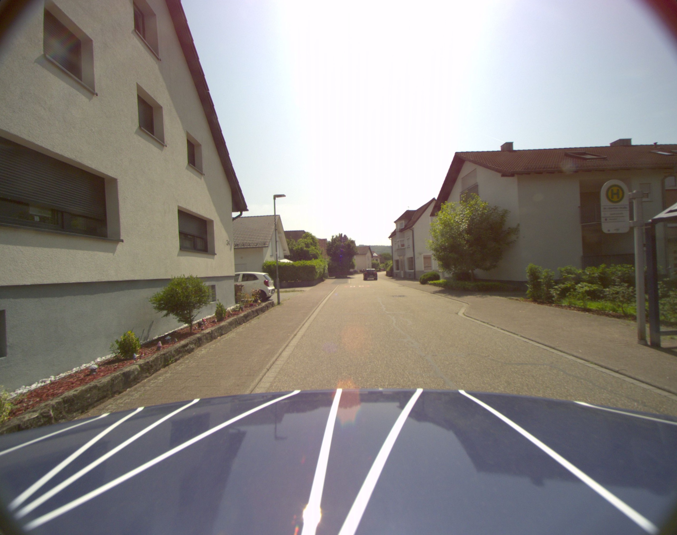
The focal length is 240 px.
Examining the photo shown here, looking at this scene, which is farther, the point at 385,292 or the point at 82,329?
the point at 385,292

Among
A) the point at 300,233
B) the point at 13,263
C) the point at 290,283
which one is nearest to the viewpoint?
the point at 13,263

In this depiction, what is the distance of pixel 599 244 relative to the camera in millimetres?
14840

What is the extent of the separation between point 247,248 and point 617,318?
2391 cm

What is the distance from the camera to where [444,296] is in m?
12.8

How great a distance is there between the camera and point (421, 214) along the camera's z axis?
29456 mm

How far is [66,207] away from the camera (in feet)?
13.2

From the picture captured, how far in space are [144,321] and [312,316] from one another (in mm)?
4724

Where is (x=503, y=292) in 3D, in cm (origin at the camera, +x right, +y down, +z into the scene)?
(899, 124, 1301)

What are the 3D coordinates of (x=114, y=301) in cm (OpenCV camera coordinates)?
(-434, 60, 458)

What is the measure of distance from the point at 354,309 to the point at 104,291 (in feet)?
24.1

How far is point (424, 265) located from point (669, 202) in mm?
18452

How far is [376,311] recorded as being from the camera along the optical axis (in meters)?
9.17

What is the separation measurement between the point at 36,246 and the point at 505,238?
665 inches

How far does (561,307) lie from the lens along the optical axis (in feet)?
27.2

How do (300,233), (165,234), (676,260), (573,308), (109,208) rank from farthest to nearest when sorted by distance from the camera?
1. (300,233)
2. (676,260)
3. (573,308)
4. (165,234)
5. (109,208)

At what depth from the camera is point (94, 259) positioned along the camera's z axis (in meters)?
4.21

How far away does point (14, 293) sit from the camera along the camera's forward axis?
10.3ft

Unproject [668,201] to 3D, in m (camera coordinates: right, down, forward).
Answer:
(18.55, -3.90, 13.42)

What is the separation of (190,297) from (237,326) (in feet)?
5.22

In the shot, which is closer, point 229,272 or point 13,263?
point 13,263

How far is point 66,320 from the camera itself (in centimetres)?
375

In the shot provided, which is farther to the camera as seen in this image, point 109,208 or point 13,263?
point 109,208
